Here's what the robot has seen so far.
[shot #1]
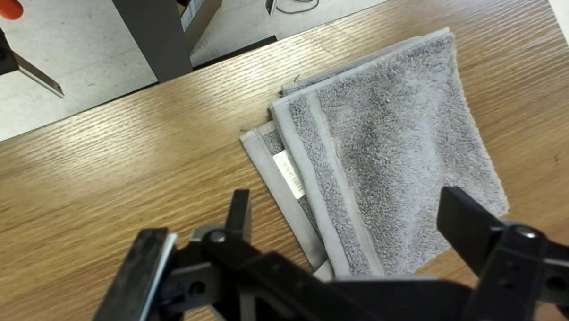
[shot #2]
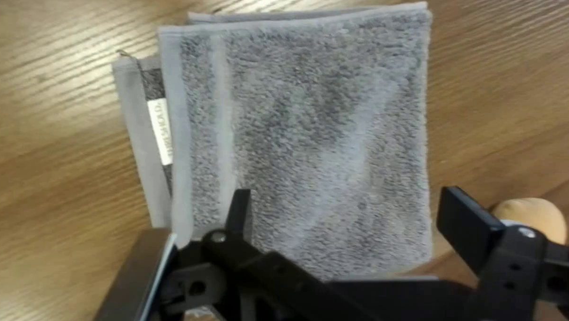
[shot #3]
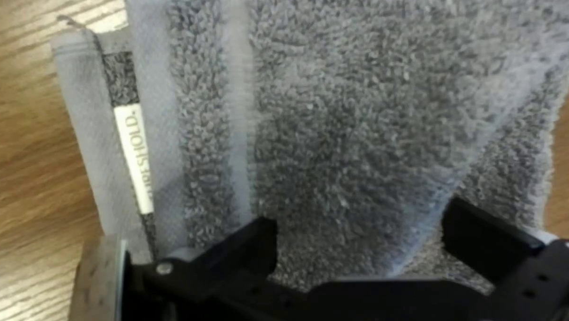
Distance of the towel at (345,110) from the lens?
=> About 5.0in.
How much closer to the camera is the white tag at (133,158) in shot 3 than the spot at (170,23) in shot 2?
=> 3.3in.
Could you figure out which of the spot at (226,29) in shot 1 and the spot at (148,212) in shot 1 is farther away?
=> The spot at (226,29) in shot 1.
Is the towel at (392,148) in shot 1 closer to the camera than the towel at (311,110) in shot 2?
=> No.
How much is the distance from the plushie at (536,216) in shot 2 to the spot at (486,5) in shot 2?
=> About 6.0in.
